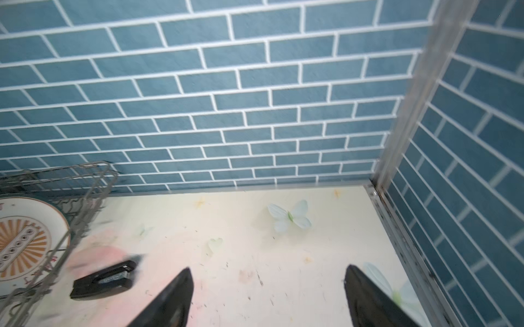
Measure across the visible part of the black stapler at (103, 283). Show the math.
Actual size ≈ 4.9 cm
Edges: (99, 270), (108, 295)
Size in the image = √((108 − 99)² + (295 − 270)²) = 27 px
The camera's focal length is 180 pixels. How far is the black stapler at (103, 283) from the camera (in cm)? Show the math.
Depth = focal length × actual size ÷ size in the image = 180 × 4.9 ÷ 27 = 32.7 cm
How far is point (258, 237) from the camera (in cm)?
42.7
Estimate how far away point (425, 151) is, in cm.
38.6
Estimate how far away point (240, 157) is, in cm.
51.5
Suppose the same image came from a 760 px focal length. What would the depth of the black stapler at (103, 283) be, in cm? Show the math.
Depth = focal length × actual size ÷ size in the image = 760 × 4.9 ÷ 27 = 137.9 cm
